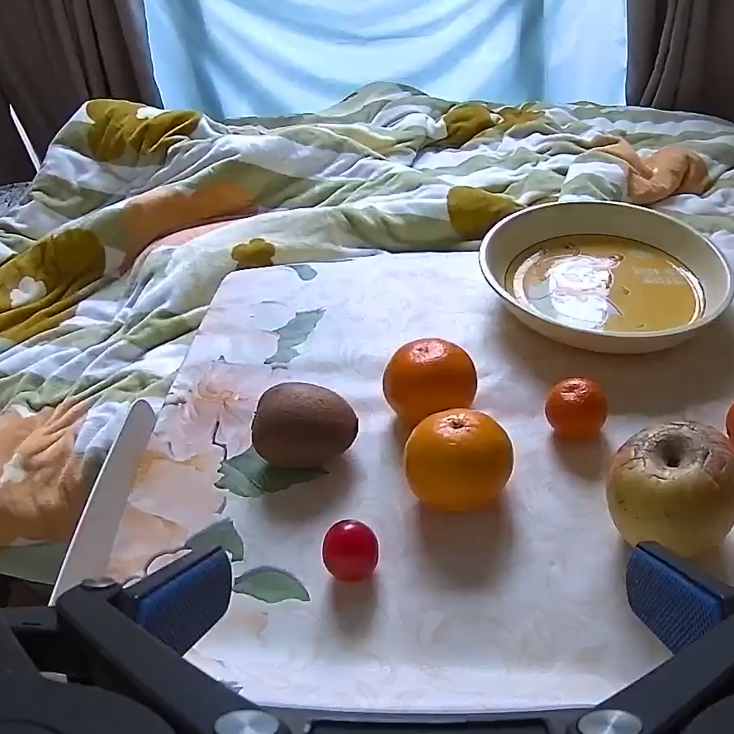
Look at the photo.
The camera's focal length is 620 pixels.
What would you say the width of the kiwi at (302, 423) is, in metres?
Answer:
0.060 metres wide.
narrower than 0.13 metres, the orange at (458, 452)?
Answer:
yes
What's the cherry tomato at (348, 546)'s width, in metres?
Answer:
About 0.027 metres.
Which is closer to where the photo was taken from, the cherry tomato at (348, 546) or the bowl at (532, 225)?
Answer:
The cherry tomato, by the look of it.
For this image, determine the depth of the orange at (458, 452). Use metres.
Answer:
Roughly 0.304 metres.
